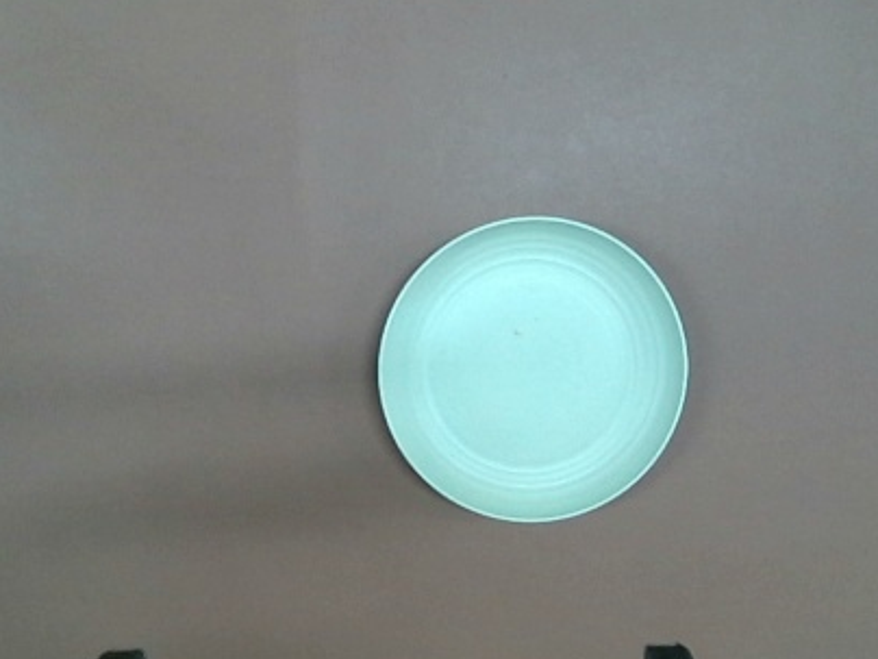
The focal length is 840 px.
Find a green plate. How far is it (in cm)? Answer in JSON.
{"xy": [531, 346], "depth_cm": 62.3}
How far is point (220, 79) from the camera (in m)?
0.60
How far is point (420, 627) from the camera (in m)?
0.66
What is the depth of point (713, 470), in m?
0.64
